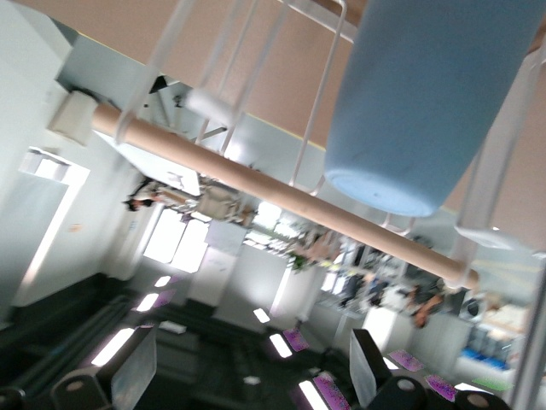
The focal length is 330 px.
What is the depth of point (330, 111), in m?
0.441
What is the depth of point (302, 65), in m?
0.365
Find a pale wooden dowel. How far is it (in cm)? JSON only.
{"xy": [281, 199], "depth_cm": 18.9}
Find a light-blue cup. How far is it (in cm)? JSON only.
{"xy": [426, 102], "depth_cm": 13.5}
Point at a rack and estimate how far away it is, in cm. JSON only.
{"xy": [317, 102], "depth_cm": 24.1}
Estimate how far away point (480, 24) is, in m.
0.134
